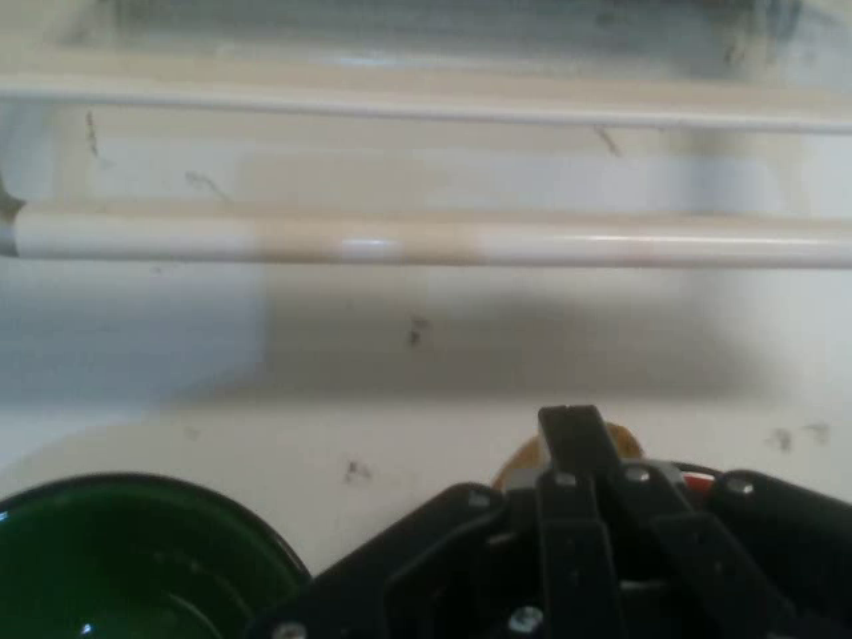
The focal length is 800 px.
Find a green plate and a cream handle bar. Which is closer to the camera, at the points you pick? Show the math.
Green plate: at (111, 555), depth: about 28.2 cm
Cream handle bar: at (169, 229), depth: about 24.8 cm
Comparison: 24.8 < 28.2
Answer: cream handle bar
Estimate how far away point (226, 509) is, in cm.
26.9
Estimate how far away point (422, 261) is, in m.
0.262
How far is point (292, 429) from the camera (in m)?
0.349
